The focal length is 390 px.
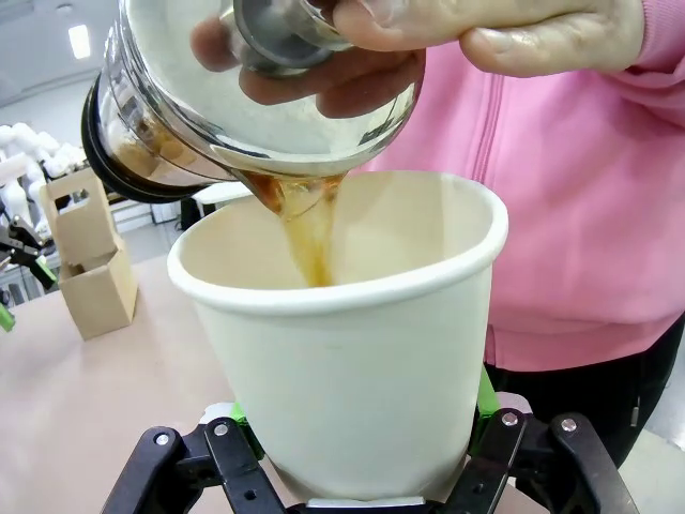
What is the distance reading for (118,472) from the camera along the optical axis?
243 millimetres

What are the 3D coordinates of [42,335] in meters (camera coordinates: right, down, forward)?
(-0.477, 0.111, 0.482)

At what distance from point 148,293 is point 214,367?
0.291 m

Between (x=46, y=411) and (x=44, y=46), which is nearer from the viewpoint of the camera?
(x=46, y=411)

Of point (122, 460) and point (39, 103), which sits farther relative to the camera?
point (39, 103)

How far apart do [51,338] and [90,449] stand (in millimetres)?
308

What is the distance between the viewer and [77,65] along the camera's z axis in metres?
3.937

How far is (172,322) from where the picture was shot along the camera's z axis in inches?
18.87

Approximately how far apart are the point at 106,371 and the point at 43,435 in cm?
11.9

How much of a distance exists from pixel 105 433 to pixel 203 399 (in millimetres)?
103

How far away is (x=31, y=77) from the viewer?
11.419 feet

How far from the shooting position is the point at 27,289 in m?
1.543

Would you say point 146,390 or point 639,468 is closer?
point 146,390

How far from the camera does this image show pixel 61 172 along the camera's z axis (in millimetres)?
1680

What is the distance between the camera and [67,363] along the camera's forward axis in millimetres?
403

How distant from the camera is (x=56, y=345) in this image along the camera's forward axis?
45.0 centimetres

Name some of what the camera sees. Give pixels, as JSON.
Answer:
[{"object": "drink", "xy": [305, 221]}]

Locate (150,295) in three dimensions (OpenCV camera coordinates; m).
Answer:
(-0.312, 0.048, 0.582)
